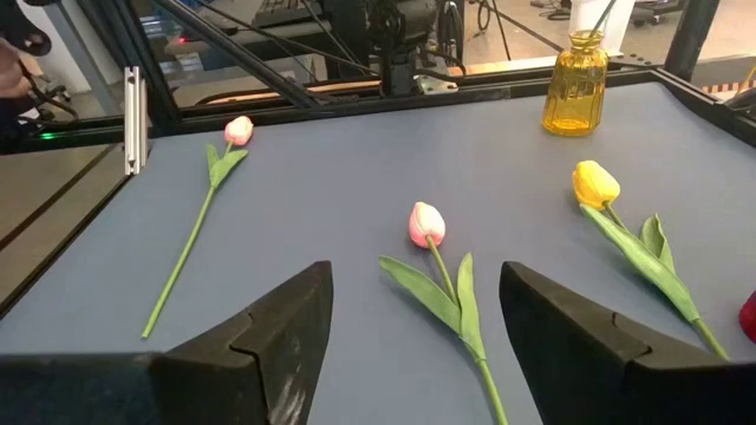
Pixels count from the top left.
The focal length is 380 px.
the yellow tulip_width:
4.0 cm.
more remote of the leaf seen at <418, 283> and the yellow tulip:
The yellow tulip.
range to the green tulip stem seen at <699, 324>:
24.7 cm.
